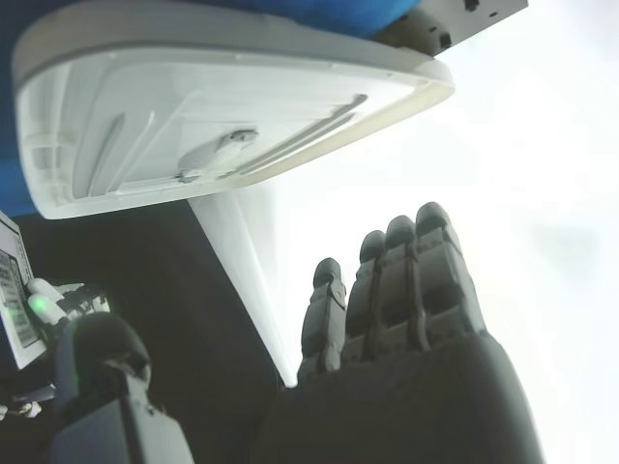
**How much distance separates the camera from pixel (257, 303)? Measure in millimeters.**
Pixel (257, 303) has a depth from the camera of 493 millimeters.

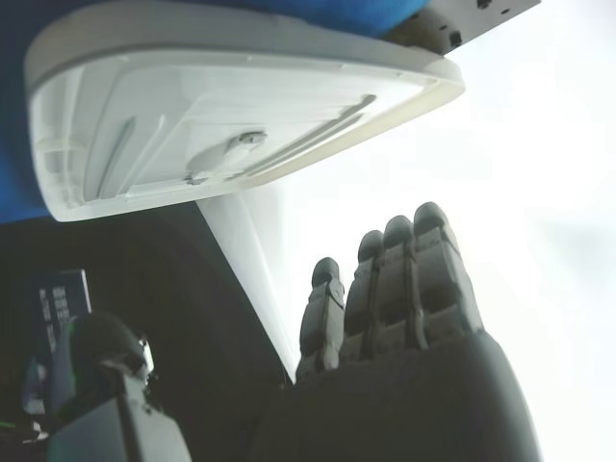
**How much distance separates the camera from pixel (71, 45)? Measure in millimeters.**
Pixel (71, 45) has a depth from the camera of 83 millimeters.

